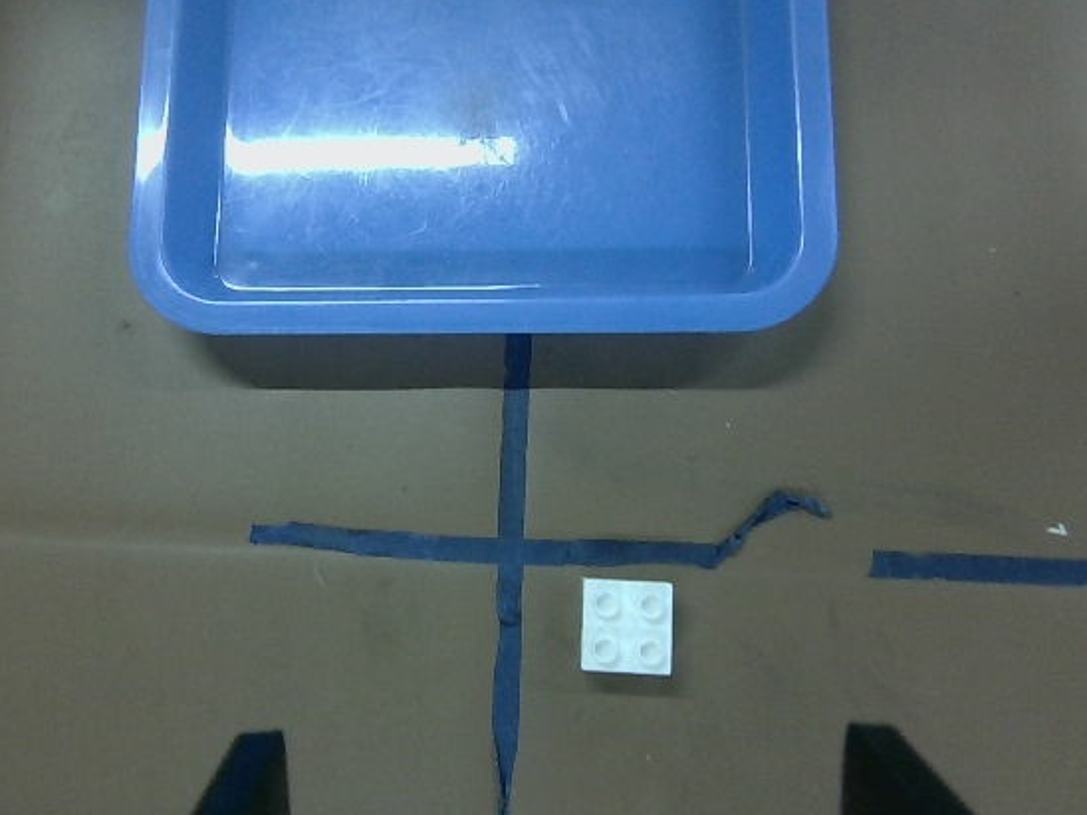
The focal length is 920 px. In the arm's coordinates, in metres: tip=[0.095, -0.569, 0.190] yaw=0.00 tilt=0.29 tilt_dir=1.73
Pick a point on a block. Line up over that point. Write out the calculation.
Block: at (627, 625)
Spot straight below the gripper: (553, 671)
Error right in the image ~ 0.027 m
Error up in the image ~ 0.017 m
Image right, in the arm's axes = (cos(yaw), sin(yaw)) = (cos(0.00), sin(0.00)) = (1.000, 0.000)
Image up, in the arm's axes = (-sin(yaw), cos(yaw)) = (0.000, 1.000)
Move = error right * image right + error up * image up = 0.027 * (1.000, 0.000) + 0.017 * (0.000, 1.000) = (0.027, 0.017) m
Target = tip + move = (0.095, -0.569) + (0.027, 0.017) = (0.122, -0.552) m
Distance to move = sqrt(0.027**2 + 0.017**2) = 0.032 m
Lined up before moving (within 0.02 m)? 0.032 >= 0.02, so no
